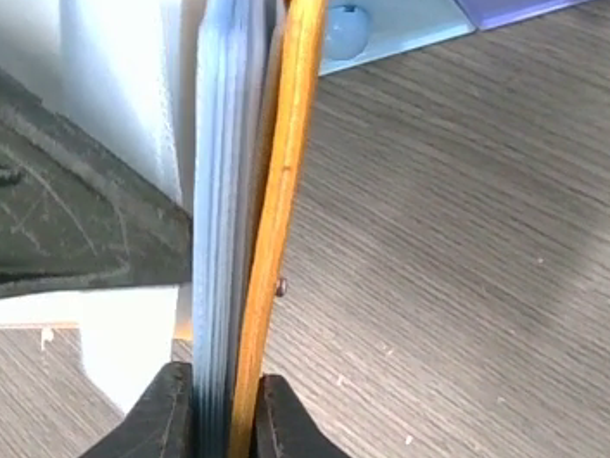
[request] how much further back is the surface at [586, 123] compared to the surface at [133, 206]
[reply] 12.9cm.
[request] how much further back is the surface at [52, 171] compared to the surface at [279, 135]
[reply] 2.3cm.
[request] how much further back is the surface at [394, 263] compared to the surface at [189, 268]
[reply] 15.0cm.
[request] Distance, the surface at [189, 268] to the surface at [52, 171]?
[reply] 3.0cm.
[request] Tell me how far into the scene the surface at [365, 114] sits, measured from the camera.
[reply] 30.0cm.
